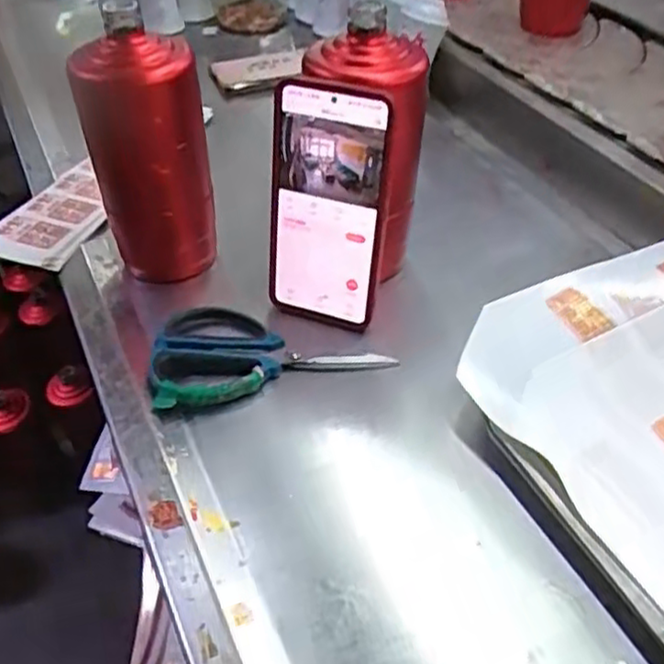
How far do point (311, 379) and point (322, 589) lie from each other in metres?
0.15

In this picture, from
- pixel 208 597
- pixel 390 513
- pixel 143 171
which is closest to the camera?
pixel 208 597

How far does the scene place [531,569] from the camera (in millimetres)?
383

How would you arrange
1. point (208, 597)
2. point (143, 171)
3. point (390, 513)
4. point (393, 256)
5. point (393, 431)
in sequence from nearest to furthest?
point (208, 597)
point (390, 513)
point (393, 431)
point (143, 171)
point (393, 256)

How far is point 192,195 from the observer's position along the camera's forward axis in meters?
0.53

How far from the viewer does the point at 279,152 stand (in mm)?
487

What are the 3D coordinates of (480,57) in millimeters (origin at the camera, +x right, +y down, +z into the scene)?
(173, -321, 831)

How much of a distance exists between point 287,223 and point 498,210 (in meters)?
0.21

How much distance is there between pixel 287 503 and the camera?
1.364ft

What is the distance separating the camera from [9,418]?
101.9 cm

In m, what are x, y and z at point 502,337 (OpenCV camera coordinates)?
(0.113, 0.004, 0.473)

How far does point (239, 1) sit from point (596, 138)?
2.009 ft

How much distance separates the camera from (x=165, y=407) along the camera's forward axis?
45.9 cm

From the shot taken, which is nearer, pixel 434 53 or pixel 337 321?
pixel 337 321

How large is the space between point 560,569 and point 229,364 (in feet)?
0.80

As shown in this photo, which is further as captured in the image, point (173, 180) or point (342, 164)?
point (173, 180)

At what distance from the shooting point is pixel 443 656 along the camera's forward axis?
35.0 centimetres

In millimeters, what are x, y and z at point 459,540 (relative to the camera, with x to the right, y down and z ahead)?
(71, 117, 399)

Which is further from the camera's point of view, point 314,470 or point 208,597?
point 314,470

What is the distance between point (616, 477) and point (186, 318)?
30.4cm

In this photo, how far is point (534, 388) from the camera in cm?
45.2

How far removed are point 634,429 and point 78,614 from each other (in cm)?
77.7

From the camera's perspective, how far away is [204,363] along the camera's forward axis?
486 millimetres
